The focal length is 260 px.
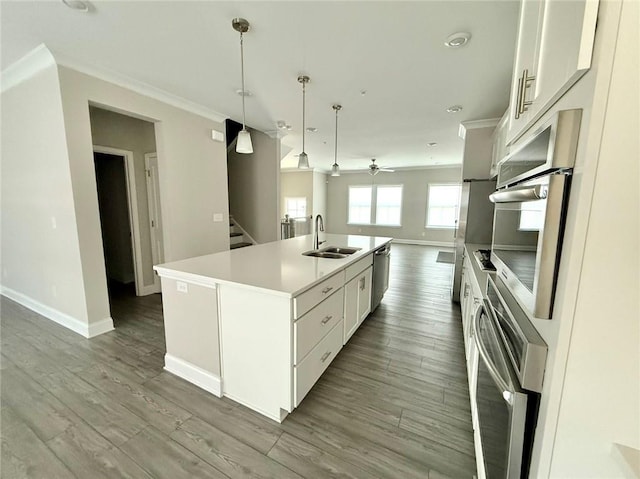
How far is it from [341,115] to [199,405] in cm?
372

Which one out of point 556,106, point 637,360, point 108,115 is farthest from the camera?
point 108,115

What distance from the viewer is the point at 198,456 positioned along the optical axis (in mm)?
1421

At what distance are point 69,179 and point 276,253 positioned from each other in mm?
2098

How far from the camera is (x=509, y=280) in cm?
99

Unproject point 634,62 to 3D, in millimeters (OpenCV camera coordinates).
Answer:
(624, -351, 515)

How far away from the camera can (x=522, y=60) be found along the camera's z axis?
1.20 metres

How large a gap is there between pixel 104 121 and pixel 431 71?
4.03 meters

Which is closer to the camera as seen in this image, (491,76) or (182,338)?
(182,338)

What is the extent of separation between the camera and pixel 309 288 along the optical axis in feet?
5.32

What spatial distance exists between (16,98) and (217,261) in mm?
3124

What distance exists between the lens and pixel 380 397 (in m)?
1.88

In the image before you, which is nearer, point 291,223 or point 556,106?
point 556,106

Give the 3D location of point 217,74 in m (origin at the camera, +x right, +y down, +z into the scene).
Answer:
(-1.05, -1.68, 2.65)

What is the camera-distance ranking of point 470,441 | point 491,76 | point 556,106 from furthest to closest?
point 491,76 > point 470,441 > point 556,106

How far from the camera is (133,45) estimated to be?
7.20ft

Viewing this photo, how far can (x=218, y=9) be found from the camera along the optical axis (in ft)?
5.80

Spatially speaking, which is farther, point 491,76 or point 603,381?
point 491,76

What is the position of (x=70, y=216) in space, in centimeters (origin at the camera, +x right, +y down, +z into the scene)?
(-246, -23, 256)

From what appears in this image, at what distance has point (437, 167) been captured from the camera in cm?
848

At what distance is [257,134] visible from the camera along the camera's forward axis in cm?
494

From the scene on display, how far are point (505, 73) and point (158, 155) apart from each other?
3917mm

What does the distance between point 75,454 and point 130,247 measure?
339 cm
